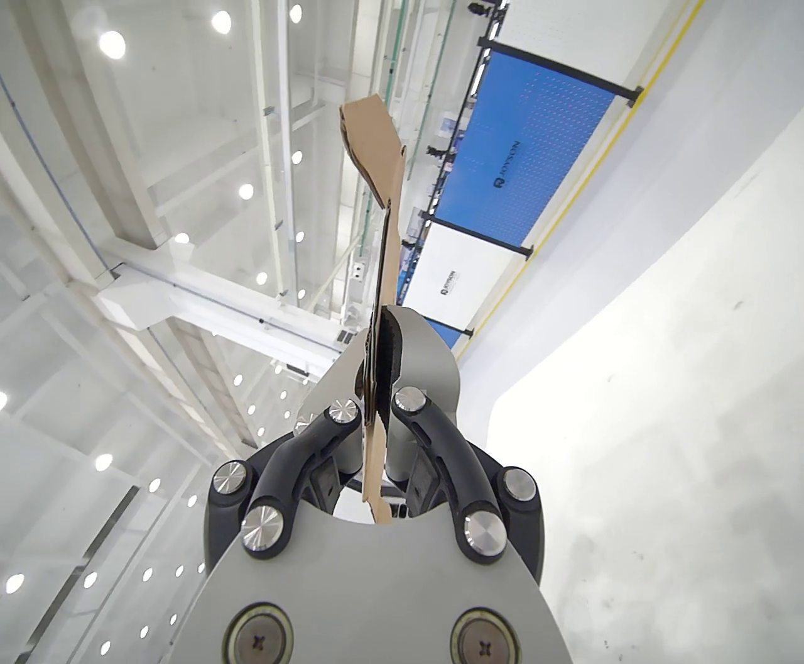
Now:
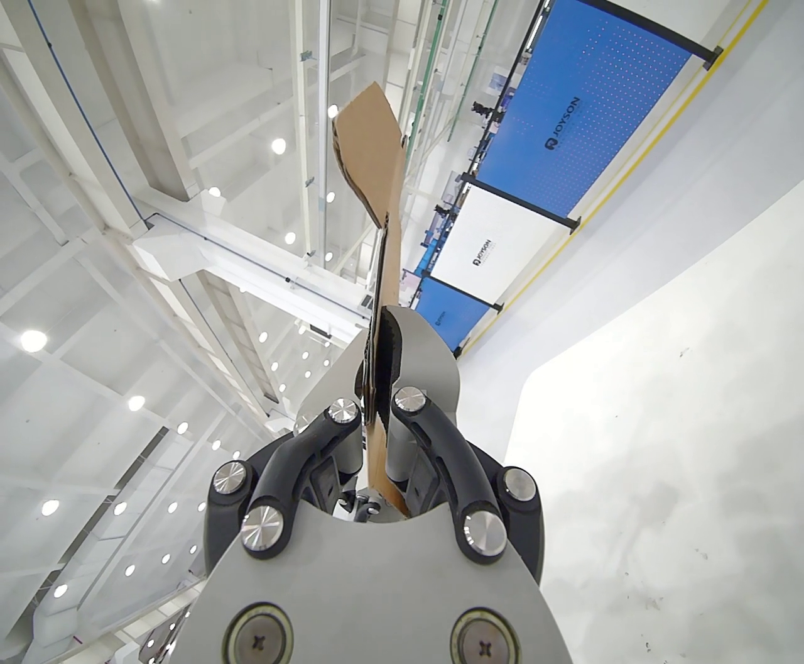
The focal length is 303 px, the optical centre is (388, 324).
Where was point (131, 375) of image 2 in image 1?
[97, 432]
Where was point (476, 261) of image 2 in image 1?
[443, 291]
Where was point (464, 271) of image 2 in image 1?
[434, 301]
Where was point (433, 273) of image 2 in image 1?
[405, 303]
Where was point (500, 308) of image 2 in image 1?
[471, 333]
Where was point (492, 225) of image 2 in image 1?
[455, 257]
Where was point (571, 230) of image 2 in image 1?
[526, 257]
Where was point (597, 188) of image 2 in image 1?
[547, 216]
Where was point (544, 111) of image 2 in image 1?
[492, 152]
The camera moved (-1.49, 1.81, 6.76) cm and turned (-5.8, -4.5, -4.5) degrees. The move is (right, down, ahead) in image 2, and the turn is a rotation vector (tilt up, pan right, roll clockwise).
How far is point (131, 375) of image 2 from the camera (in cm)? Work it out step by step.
Match in image 1: (97, 432)
Lens distortion: too large to triangulate
Estimated depth ≈ 378.7 cm
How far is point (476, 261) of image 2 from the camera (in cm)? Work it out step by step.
Match in image 1: (443, 291)
Lens distortion: small
Without the rotation = (443, 291) rotated by (5.8, 4.5, 4.5) degrees = (473, 264)
Shift in x = 473 - 476 = -3 px, too small to triangulate
Estimated depth ≈ 355.6 cm
